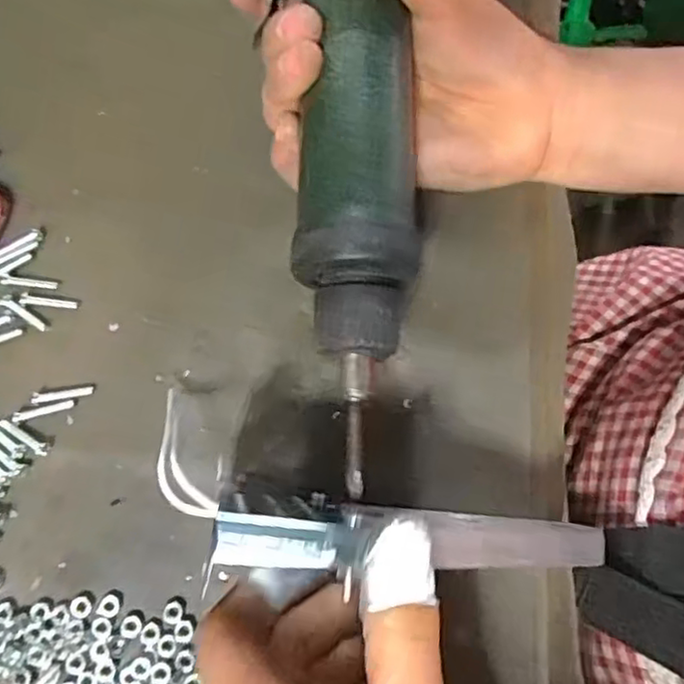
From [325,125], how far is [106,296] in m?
0.126

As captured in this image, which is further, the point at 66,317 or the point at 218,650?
the point at 66,317

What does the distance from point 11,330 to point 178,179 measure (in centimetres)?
9.3

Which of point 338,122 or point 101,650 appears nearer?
point 338,122

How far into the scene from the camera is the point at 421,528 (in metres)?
0.181

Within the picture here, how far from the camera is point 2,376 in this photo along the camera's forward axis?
0.878 feet

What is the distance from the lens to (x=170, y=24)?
311 mm

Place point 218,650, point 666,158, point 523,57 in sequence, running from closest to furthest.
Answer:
point 218,650 < point 523,57 < point 666,158

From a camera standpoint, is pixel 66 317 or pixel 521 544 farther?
pixel 66 317

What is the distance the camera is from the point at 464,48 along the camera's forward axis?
8.84 inches

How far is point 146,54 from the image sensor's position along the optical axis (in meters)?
0.306

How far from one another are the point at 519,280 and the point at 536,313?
0.64 inches

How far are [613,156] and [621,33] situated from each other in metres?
0.818

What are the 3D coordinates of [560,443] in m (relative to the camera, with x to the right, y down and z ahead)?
(0.090, 0.041, 0.267)

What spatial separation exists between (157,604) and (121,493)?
42 mm

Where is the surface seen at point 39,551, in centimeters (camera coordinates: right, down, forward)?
(-11.2, 7.6, 25.5)

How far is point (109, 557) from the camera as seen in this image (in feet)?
0.826

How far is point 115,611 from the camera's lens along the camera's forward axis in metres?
0.247

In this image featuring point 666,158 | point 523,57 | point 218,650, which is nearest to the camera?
point 218,650

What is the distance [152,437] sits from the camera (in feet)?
0.861

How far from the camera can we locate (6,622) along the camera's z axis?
248mm

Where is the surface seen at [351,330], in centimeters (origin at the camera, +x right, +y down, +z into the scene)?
(0.3, -0.4, 20.1)

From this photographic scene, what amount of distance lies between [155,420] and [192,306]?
0.048 meters
